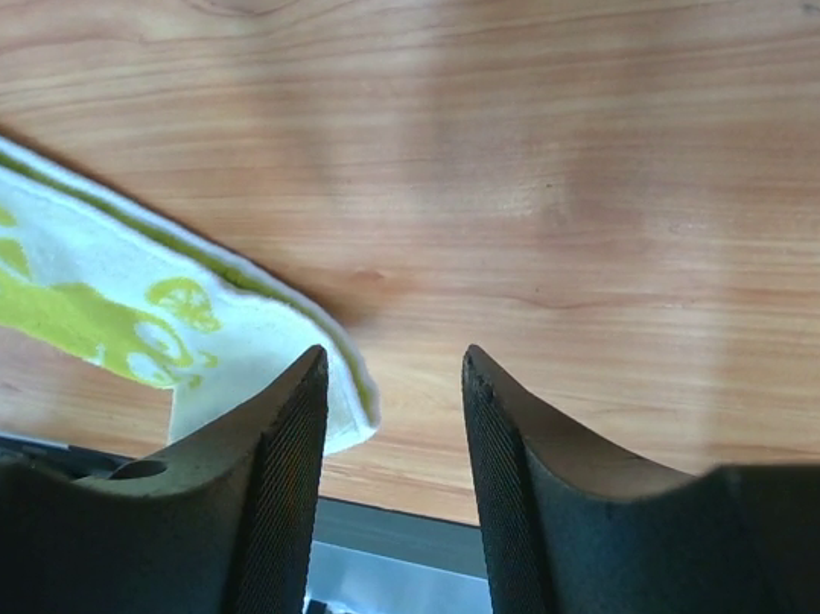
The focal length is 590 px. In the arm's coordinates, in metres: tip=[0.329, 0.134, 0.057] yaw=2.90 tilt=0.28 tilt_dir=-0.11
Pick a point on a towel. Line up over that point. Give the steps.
Towel: at (87, 298)
Going straight down, the gripper lands at: (434, 241)
Error right in the picture ~ -0.137 m
Error up in the picture ~ -0.058 m
Picture right, in the arm's axes = (cos(yaw), sin(yaw)) = (cos(2.90), sin(2.90)) = (-0.971, 0.239)
Picture up, in the arm's axes = (-sin(yaw), cos(yaw)) = (-0.239, -0.971)
Move = error right * picture right + error up * picture up = -0.137 * (-0.971, 0.239) + (-0.058) * (-0.239, -0.971) = (0.147, 0.024) m
New position = tip + move = (0.329, 0.134) + (0.147, 0.024) = (0.476, 0.158) m
Distance to move = sqrt(0.147**2 + 0.024**2) = 0.149 m
Already lined up (within 0.02 m)? 0.149 >= 0.02, so no
